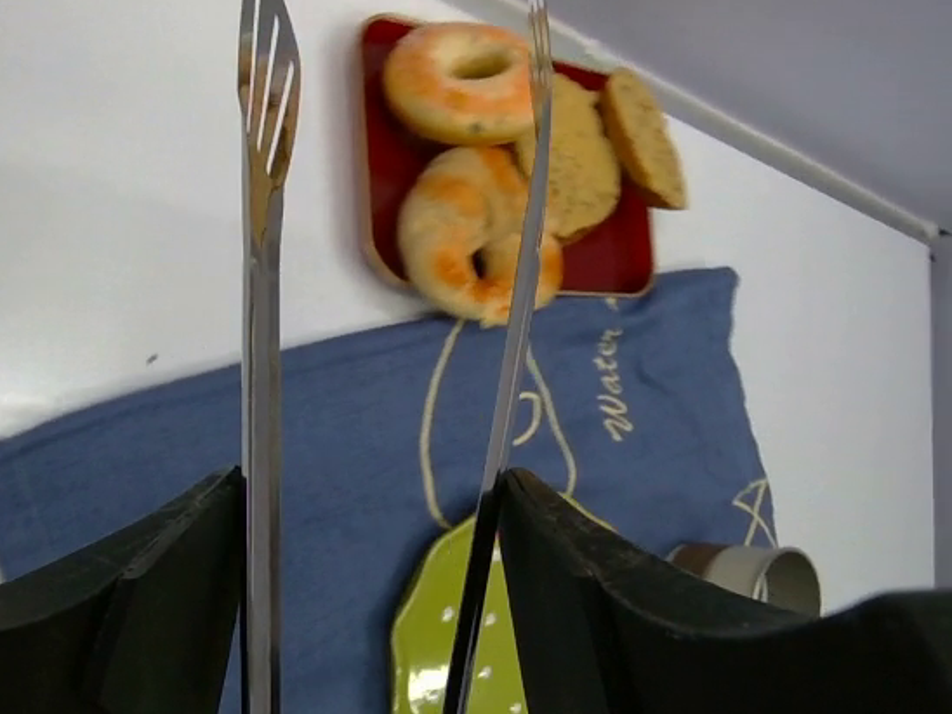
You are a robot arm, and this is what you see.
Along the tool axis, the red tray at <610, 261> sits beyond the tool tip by 307 mm.
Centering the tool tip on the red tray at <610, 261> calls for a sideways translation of 160 mm right.
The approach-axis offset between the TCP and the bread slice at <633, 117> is 369 mm.
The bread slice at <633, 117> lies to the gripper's right.
